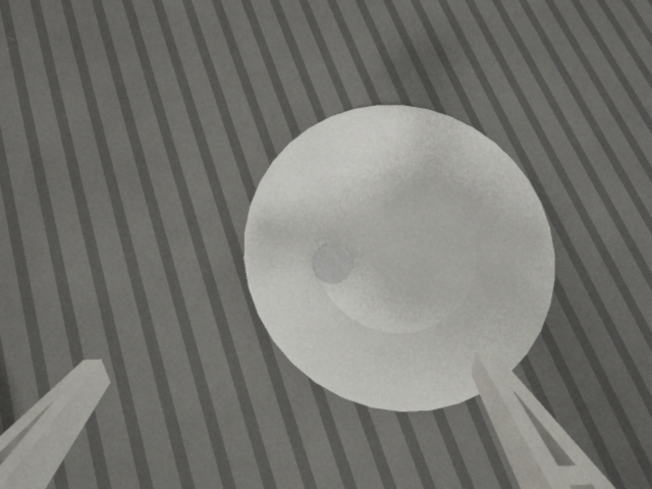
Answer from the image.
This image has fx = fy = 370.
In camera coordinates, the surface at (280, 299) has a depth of 17.7 cm.
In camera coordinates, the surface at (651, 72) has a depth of 23.6 cm.
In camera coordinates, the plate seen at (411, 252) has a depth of 19.6 cm.
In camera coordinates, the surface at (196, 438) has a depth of 17.4 cm.
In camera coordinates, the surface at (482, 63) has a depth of 23.1 cm.
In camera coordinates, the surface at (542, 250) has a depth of 18.8 cm.
